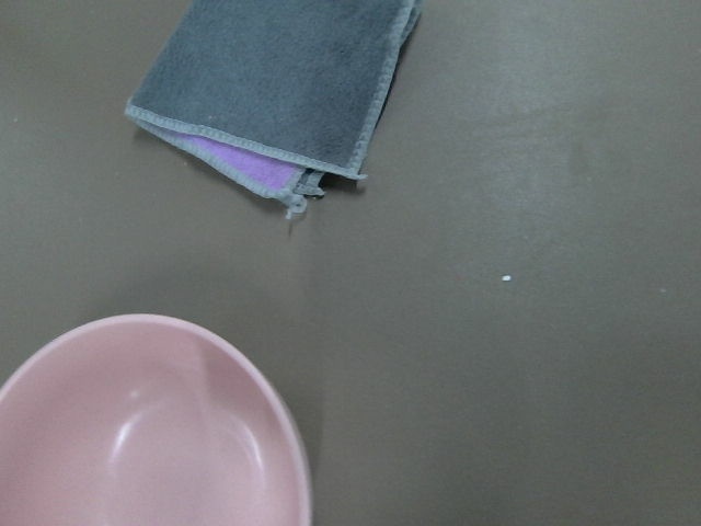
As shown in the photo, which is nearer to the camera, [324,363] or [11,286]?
[324,363]

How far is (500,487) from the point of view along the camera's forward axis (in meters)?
0.20

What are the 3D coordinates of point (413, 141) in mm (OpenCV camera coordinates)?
(30, -58, 247)

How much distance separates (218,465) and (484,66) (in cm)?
22.5

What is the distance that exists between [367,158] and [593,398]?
14.6cm

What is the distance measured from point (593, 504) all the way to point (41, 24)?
39.2 centimetres

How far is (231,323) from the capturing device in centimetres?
24.3

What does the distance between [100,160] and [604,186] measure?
0.845ft

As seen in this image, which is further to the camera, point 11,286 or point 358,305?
point 11,286

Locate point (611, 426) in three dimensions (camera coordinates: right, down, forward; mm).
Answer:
(103, 66, 200)

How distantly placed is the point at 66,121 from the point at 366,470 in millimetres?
252

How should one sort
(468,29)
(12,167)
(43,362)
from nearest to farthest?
(43,362)
(468,29)
(12,167)

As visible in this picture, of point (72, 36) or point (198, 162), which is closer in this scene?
point (198, 162)

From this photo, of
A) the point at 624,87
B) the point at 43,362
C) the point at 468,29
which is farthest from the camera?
the point at 468,29

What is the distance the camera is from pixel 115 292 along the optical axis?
25.9cm

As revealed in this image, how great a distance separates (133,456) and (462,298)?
0.546ft

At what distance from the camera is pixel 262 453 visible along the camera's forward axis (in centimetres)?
22.2

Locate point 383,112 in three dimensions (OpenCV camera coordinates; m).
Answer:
(0.016, -0.075, 0.254)

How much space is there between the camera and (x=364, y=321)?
0.756 ft

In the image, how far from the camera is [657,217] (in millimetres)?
216

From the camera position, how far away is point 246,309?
0.24 metres

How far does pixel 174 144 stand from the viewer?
0.879ft

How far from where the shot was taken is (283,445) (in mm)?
217
